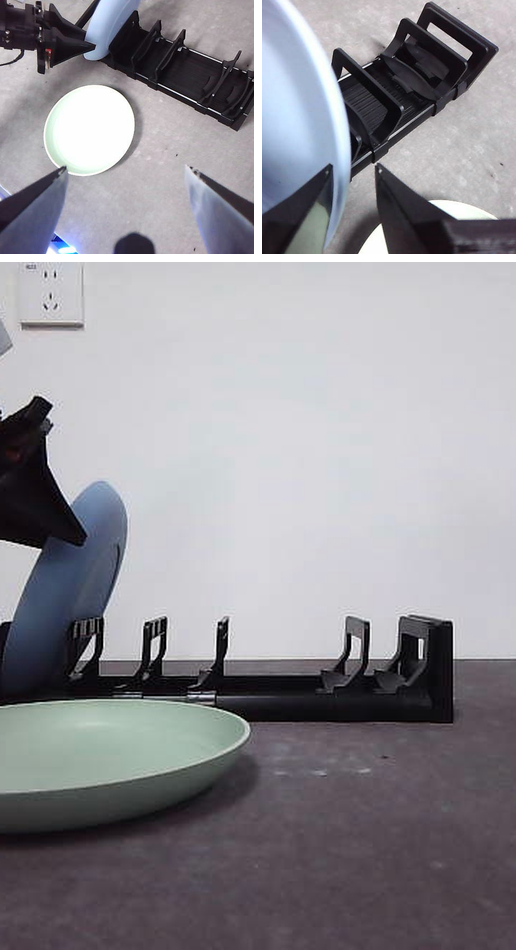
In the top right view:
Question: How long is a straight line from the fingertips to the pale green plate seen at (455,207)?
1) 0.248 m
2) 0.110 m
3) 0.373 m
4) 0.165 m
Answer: 4

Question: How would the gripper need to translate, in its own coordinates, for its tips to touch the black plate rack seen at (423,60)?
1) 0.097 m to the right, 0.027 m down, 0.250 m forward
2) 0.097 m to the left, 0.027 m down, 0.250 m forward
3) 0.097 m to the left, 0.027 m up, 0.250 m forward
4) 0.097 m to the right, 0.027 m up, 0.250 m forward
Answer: 4

